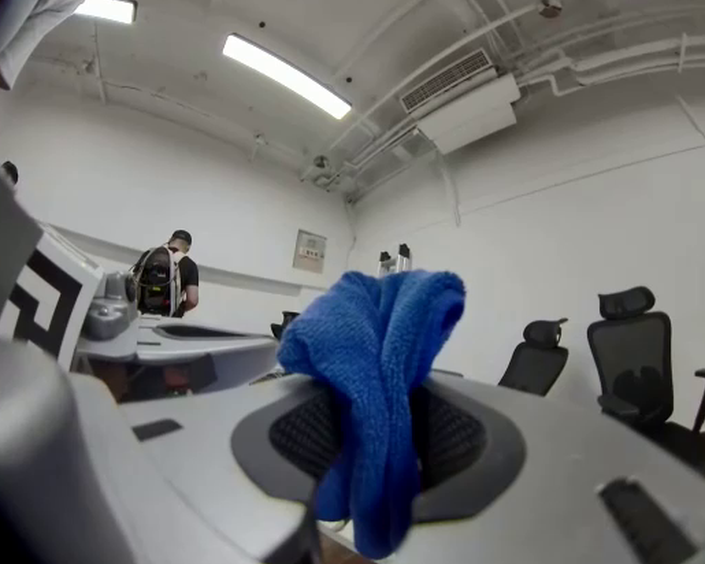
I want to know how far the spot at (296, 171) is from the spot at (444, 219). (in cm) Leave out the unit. 230.3
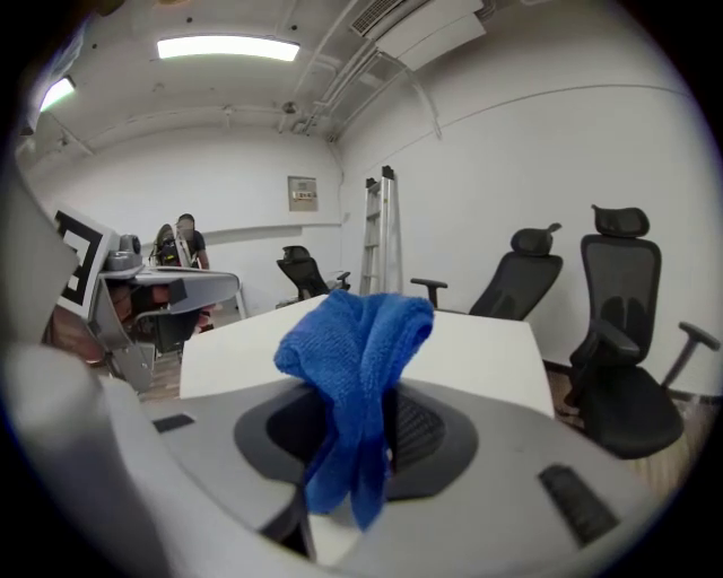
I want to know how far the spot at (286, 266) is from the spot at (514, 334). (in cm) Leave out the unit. 182.5
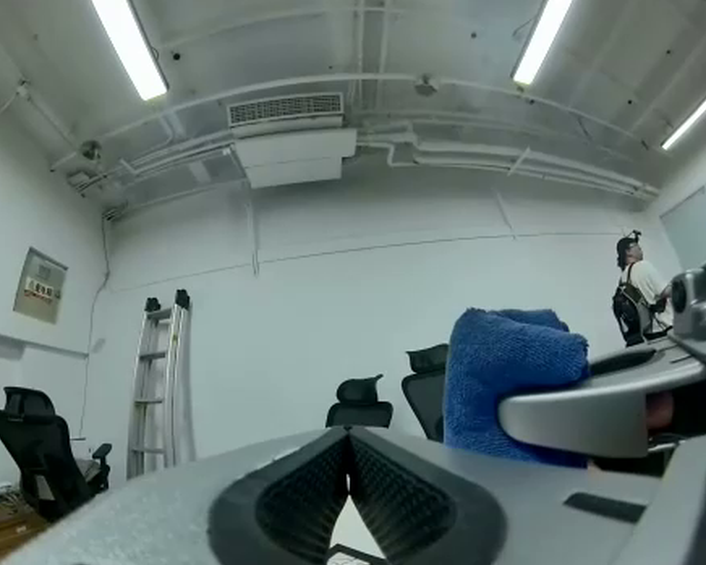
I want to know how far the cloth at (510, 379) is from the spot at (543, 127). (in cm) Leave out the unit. 393.0
